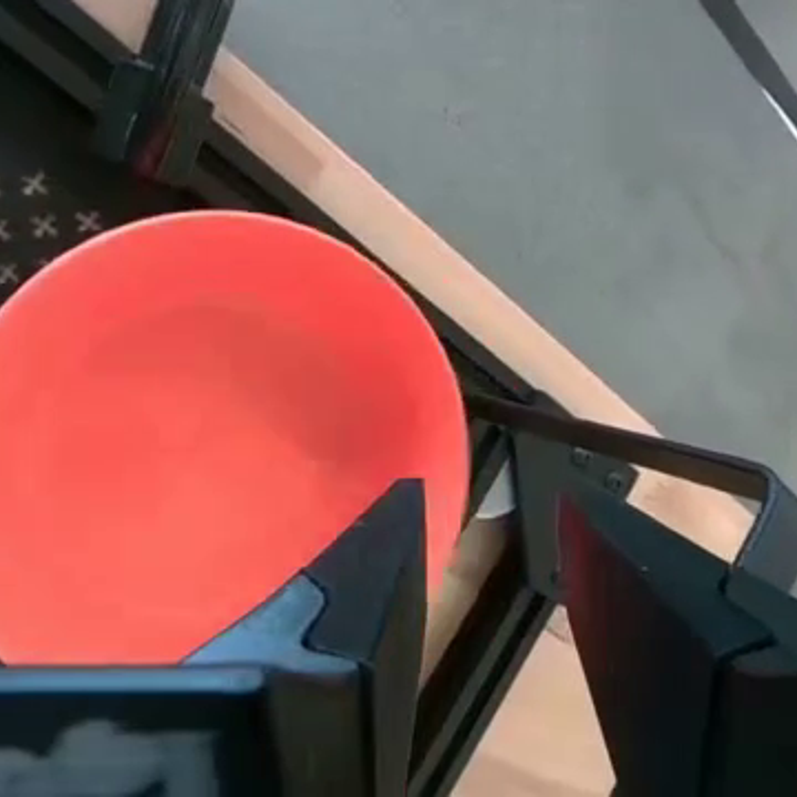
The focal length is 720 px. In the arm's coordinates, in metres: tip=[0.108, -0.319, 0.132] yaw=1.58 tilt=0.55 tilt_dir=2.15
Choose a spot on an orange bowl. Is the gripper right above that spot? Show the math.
Orange bowl: pixel (204, 390)
Going straight down, the gripper lands at: (315, 441)
Gap right in the image ≈ -0.029 m
Gap up in the image ≈ 0.015 m
Image right, in the arm's axes = (cos(yaw), sin(yaw)) = (cos(1.58), sin(1.58)) = (-0.009, 1.000)
Image up, in the arm's axes = (-sin(yaw), cos(yaw)) = (-1.000, -0.009)
Move = gap right * image right + gap up * image up = -0.029 * (-0.009, 1.000) + 0.015 * (-1.000, -0.009) = (-0.015, -0.029) m
Goal = tip + move = (0.108, -0.319) + (-0.015, -0.029) = (0.093, -0.348) m
Length of the move = sqrt((-0.015)^2 + (-0.029)^2) = 0.033 m
Lined up (within 0.02 m)? 0.033 >= 0.02, so no
